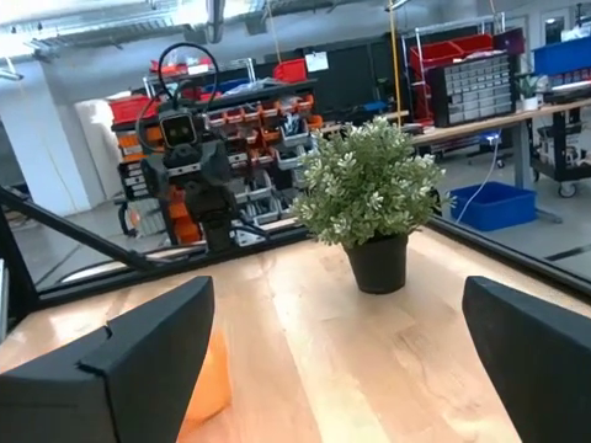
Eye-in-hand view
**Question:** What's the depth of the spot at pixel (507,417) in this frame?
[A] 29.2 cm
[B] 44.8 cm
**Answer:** A

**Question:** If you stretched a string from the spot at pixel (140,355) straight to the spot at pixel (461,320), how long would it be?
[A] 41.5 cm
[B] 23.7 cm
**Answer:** A

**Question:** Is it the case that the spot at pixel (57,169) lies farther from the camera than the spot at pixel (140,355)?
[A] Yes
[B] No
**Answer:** A

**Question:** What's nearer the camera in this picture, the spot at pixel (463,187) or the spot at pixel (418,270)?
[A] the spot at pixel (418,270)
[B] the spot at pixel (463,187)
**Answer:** A

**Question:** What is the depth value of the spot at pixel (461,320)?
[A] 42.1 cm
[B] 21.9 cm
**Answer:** A

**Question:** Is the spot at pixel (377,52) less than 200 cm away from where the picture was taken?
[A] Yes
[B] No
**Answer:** B

